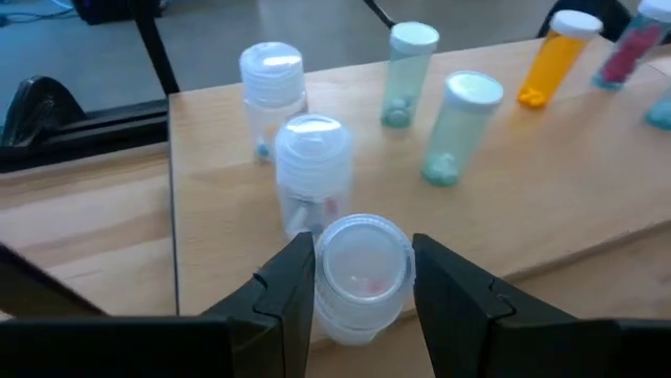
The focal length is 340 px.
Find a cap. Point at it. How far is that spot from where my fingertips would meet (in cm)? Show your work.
Where the fingertips would meet: pixel (369, 251), depth ≈ 11.0 cm
Cap: pixel (413, 38), depth ≈ 18.7 cm
Ahead = object depth - fingertip depth = 18.7 - 11.0 = 7.7 cm
Right of the fingertips ≈ 3.2 cm
Down from the fingertips ≈ -10.4 cm
Total distance = sqrt(ahead^2 + right^2 + down^2) = sqrt(7.7^2 + 3.2^2 + (-10.4)^2) = 13.3 cm
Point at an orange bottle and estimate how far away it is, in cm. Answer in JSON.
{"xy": [577, 25], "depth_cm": 20.9}
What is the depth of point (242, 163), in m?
0.20
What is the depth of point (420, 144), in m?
0.22
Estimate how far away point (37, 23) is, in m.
2.02
